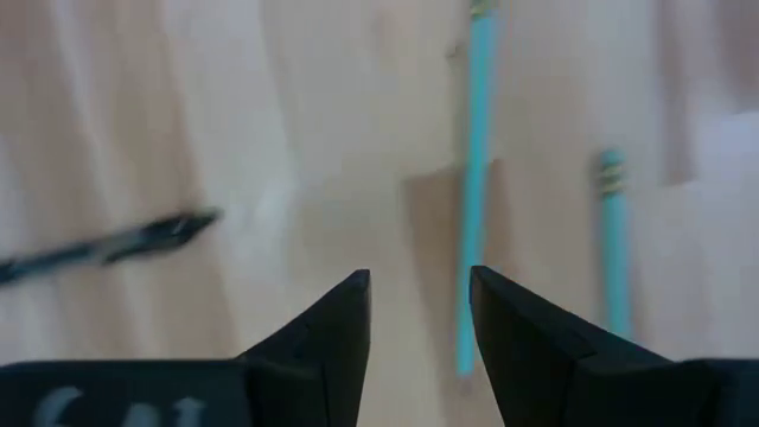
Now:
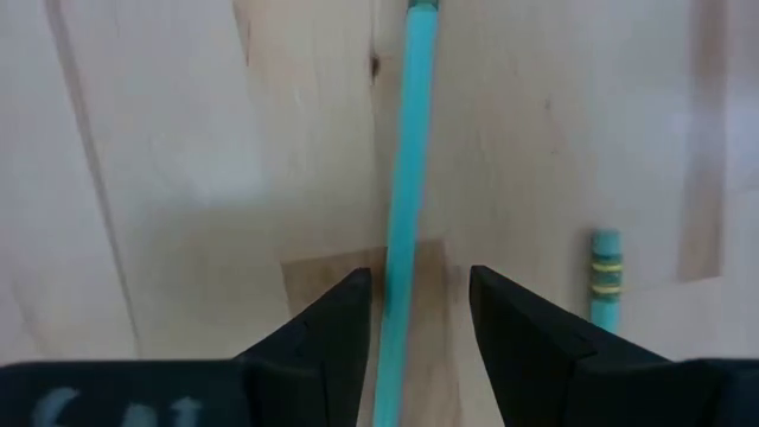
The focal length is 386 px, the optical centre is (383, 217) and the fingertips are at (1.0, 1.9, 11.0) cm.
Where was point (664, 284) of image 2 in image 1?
[656, 186]
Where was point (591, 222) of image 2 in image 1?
[599, 144]
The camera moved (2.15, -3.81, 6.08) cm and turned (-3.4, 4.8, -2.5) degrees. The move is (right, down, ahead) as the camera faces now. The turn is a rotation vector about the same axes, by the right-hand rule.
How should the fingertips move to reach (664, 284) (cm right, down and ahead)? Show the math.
Same point in image 1: (656, 186)
Lens distortion: small
Corrected for the turn = (656, 186) rotated by (3.4, -4.8, 2.5) degrees = (613, 176)
Parallax in y = 176 - 284 = -108 px
Pixels from centre = 176 - 217 = -41 px
Depth = (focal length * move down - pixels from centre * move ahead) / parallax = (386 * (-3.81) - (-41) * 6.08) / (-108) = (-1470.66 - (-249.28)) / (-108) = -1221.38 / (-108) = 11.3 cm
Right of the camera: about 8.4 cm
Down from the camera: about 2.0 cm
From the fingertips = (right, down, depth) - fingertips = (8.4, 2.0, 11.3) - (1.0, 1.9, 11.0) = (7.4, 0.1, 0.3) cm
Between the fingers? no
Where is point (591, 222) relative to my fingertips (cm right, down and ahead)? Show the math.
Same point in image 1: (599, 144)
Lens distortion: small
Corrected for the turn = (599, 144) rotated by (3.4, -4.8, 2.5) degrees = (564, 132)
Parallax in y = 132 - 222 = -90 px
Pixels from centre = 132 - 217 = -85 px
Depth = (focal length * move down - pixels from centre * move ahead) / parallax = (386 * (-3.81) - (-85) * 6.08) / (-90) = (-1470.66 - (-516.8)) / (-90) = -953.86 / (-90) = 10.6 cm
Right of the camera = (x - centre x) * depth / focal length = (591 - 383) * 10.6 / 386 = 5.7 cm
Down from the camera = (y - centre y) * depth / focal length = (222 - 217) * 10.6 / 386 = 0.1 cm
From the fingertips = (right, down, depth) - fingertips = (5.7, 0.1, 10.6) - (1.0, 1.9, 11.0) = (4.7, -1.8, -0.4) cm
Between the fingers? maybe
